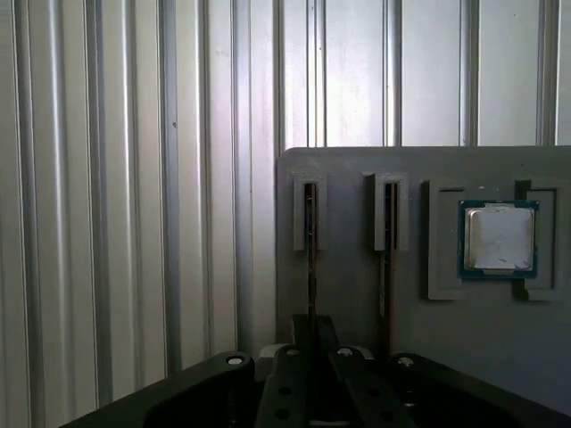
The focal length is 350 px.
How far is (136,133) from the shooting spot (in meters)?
0.188

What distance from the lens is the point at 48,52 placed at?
18.8cm

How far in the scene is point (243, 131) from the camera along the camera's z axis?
0.607 ft

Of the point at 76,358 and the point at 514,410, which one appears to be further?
the point at 76,358

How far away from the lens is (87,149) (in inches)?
7.43

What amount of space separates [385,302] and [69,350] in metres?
0.174

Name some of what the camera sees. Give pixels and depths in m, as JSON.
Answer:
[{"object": "ram", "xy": [309, 259], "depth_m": 0.176}, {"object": "fixture plate", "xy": [348, 205], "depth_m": 0.176}, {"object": "silver processor chip", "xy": [498, 236], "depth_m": 0.163}]

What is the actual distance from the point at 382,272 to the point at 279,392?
9.6cm

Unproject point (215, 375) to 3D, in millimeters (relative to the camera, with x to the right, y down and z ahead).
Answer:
(-20, 45, 99)

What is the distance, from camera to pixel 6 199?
0.191 metres

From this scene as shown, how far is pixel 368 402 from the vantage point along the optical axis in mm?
83

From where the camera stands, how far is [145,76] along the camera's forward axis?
186 millimetres

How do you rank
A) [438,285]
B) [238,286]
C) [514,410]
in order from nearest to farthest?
1. [514,410]
2. [438,285]
3. [238,286]

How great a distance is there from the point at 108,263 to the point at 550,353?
235mm

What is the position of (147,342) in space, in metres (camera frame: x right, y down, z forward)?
(-0.076, 0.068, 0.191)

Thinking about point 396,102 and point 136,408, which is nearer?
point 136,408

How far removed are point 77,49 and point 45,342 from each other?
0.162 meters

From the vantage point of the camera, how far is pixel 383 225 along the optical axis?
0.159 m
